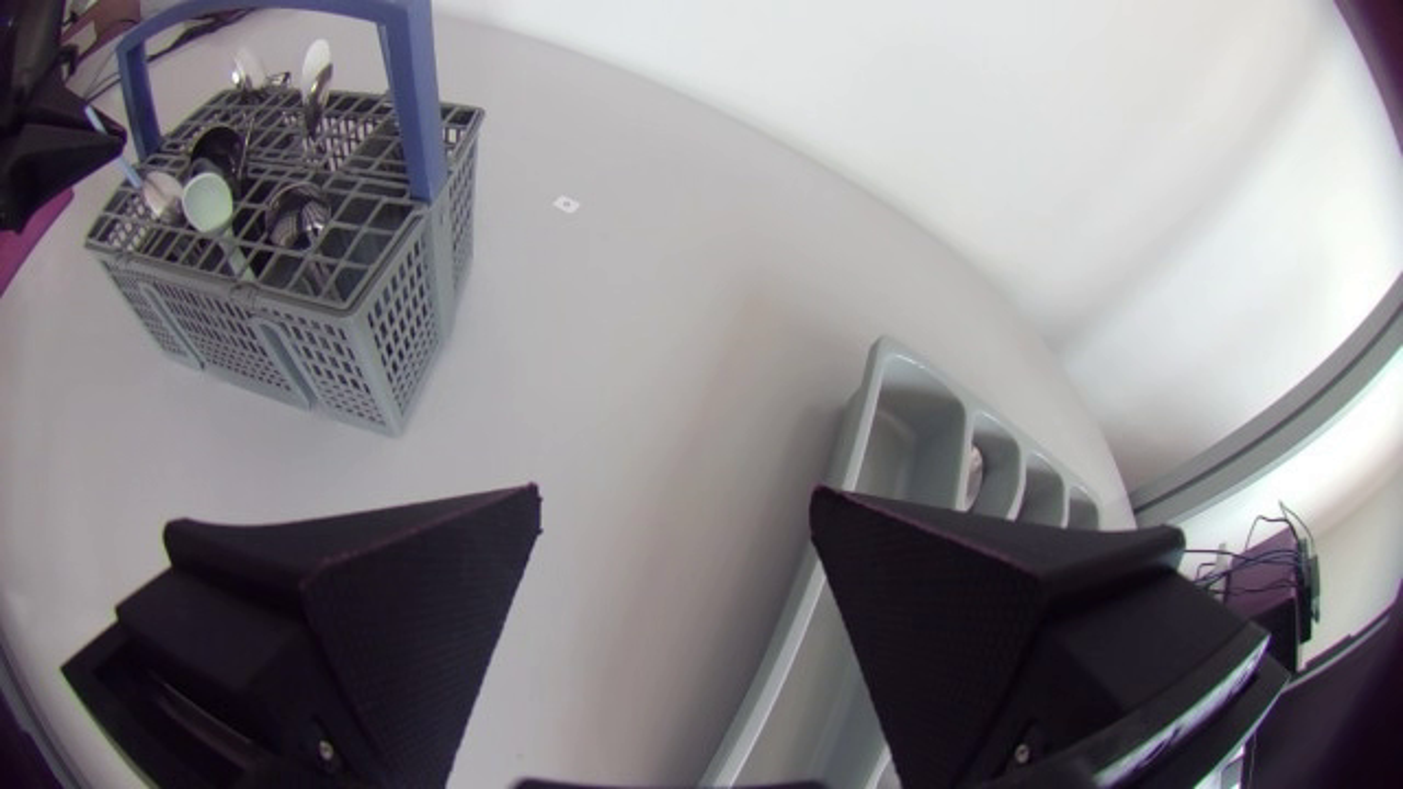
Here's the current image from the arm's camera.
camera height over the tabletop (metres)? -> 0.265
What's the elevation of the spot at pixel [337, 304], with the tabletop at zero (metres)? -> 0.119
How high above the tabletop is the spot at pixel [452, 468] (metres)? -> 0.000
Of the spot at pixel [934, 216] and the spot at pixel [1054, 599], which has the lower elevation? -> spot at pixel [934, 216]
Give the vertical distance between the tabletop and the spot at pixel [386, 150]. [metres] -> 0.122
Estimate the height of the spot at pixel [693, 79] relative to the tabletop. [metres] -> 0.020
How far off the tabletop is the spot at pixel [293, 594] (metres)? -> 0.212
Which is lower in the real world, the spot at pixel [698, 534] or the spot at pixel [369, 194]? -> spot at pixel [698, 534]
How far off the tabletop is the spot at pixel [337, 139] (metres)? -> 0.122
